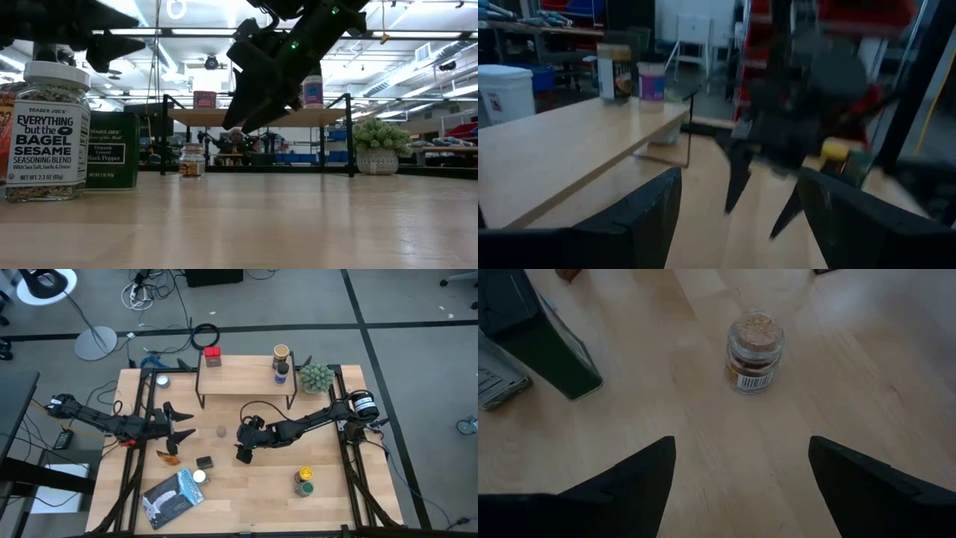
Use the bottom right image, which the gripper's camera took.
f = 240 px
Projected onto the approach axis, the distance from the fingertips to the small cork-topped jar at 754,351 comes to 6.5 centimetres.
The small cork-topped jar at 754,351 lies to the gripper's right.
